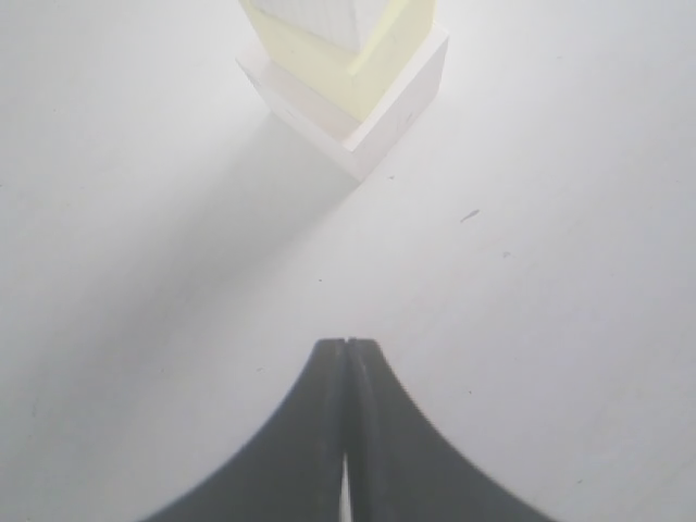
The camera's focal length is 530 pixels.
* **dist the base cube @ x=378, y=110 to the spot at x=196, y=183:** 150 mm
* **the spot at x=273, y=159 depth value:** 357 mm
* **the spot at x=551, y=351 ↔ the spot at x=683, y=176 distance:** 134 mm
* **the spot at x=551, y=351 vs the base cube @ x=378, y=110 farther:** the spot at x=551, y=351
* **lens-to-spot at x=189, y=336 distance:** 349 mm
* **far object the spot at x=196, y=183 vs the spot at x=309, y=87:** the spot at x=196, y=183
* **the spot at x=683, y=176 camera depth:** 330 mm
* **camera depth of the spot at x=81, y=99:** 376 mm
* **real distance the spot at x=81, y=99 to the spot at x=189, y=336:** 182 mm
